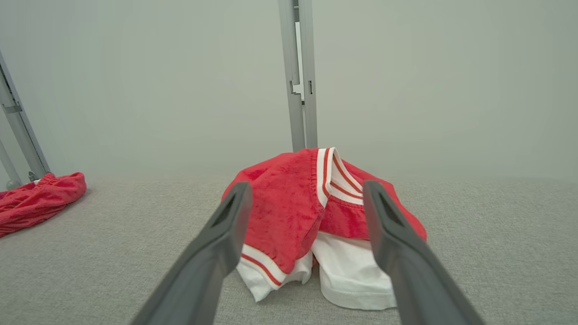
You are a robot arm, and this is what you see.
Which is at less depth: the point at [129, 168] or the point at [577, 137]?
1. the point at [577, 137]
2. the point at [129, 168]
1
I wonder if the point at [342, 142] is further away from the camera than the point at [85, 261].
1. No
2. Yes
2
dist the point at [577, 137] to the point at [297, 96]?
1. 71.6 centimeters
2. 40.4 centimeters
1
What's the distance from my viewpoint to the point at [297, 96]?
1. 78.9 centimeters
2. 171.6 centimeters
1
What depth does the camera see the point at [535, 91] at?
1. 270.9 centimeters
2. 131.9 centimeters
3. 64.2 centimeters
3
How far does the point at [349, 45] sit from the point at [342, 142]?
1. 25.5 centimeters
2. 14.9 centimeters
1
